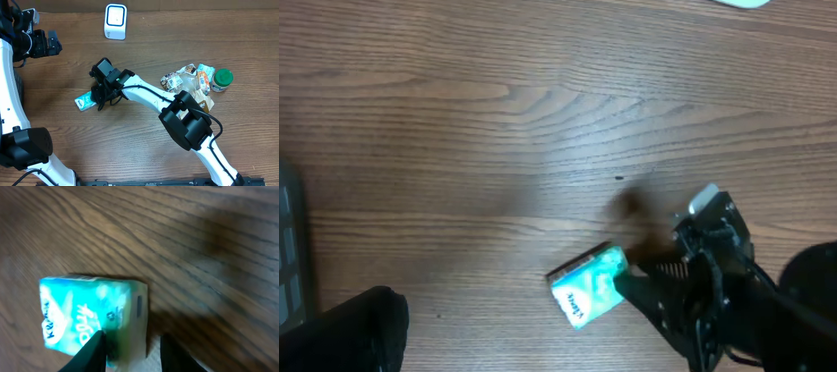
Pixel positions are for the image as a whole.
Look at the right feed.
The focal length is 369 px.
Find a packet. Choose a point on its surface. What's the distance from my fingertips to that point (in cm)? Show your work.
Where the fingertips would meet: pixel (574, 309), depth ~ 9.5 cm
Packet: pixel (587, 292), depth ~ 34.0 cm
Ahead = object depth - fingertip depth = 34.0 - 9.5 = 24.5 cm
Right of the fingertips ~ 1.0 cm
Down from the fingertips ~ 7.0 cm
Distance = sqrt(ahead**2 + right**2 + down**2) = sqrt(24.5**2 + 1.0**2 + 7.0**2) = 25.5 cm
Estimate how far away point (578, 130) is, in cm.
36.0
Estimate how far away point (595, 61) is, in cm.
35.9
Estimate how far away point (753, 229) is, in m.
0.40
